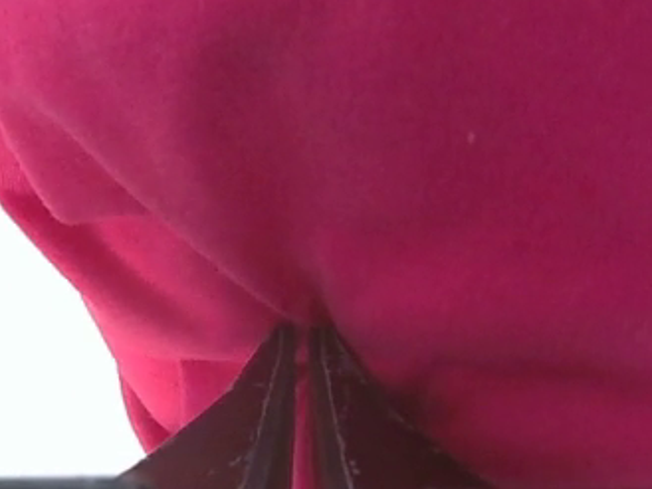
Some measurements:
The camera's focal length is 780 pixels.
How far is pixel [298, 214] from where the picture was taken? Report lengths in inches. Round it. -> ~5 inches.
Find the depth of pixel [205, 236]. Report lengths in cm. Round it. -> ~13 centimeters.
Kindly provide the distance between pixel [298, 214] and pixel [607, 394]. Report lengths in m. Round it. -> ~0.06 meters.
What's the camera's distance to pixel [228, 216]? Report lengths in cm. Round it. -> ~12 centimeters.
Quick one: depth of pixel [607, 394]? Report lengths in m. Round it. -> ~0.13 meters.
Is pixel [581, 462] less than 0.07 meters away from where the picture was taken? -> No.
